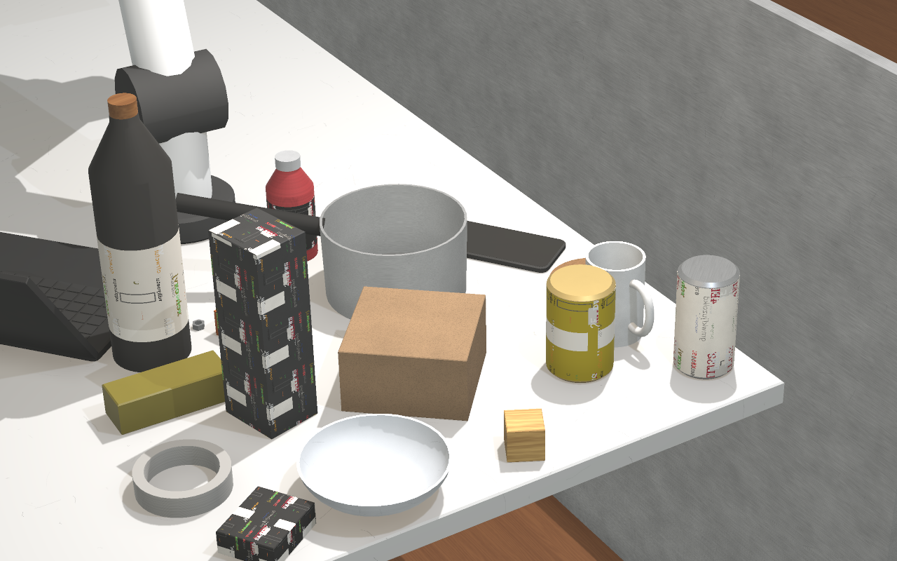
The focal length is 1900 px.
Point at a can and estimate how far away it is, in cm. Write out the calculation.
Position in the image: (580, 323)
Edge pixels: (580, 264), (580, 382)
Apparent size = 382 − 264 = 118 px
Real size ≈ 12.7 cm
Distance = focal length × real size / apparent size = 1900 × 12.7 / 118 = 204.5 cm
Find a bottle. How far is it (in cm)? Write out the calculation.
Position in the image: (139, 242)
Edge pixels: (120, 93), (156, 367)
Apparent size = √((156 − 120)² + (367 − 93)²) = 276 px
Real size ≈ 31.2 cm
Distance = focal length × real size / apparent size = 1900 × 31.2 / 276 = 214.8 cm
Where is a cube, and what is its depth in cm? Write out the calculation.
Position in the image: (524, 435)
Edge pixels: (523, 409), (525, 461)
Apparent size = √((525 − 523)² + (461 − 409)²) = 52 px
Real size ≈ 5.2 cm
Distance = focal length × real size / apparent size = 1900 × 5.2 / 52 = 190.0 cm
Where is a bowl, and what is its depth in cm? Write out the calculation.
Position in the image: (374, 463)
Edge pixels: (296, 465), (450, 465)
Apparent size = 450 − 296 = 154 px
Real size ≈ 15.2 cm
Distance = focal length × real size / apparent size = 1900 × 15.2 / 154 = 187.5 cm
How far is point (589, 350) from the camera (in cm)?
203.0
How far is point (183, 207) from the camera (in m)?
2.177
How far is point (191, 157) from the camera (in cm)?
230.7
